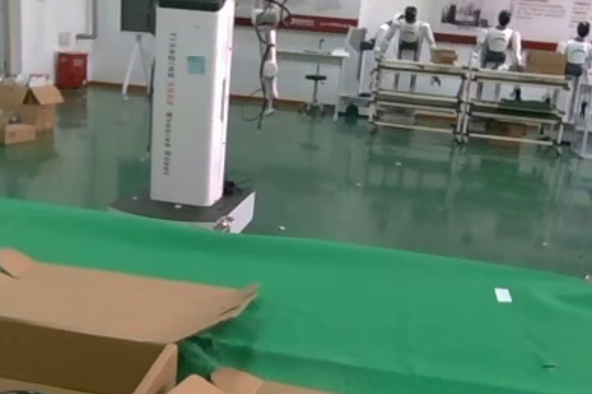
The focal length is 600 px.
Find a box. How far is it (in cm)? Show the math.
Location: (541, 61)
Endpoints: (526, 59), (565, 65)
Size in the image = √((565 − 526)² + (65 − 59)²) = 39 px
Physical size ≈ 35.4 cm
Distance = focal length × physical size ÷ size in the image = 600 × 35.4 ÷ 39 = 544.6 cm
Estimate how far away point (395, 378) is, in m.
0.512
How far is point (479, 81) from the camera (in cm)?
569.4
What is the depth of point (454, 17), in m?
6.088
